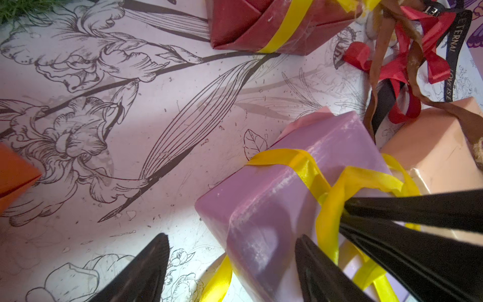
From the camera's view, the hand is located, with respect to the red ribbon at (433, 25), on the left.
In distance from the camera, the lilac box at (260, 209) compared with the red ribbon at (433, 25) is closer.
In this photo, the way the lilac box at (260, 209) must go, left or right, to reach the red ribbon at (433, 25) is right.
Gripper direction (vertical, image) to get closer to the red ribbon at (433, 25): up.
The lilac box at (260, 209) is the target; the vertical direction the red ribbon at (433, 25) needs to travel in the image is down.
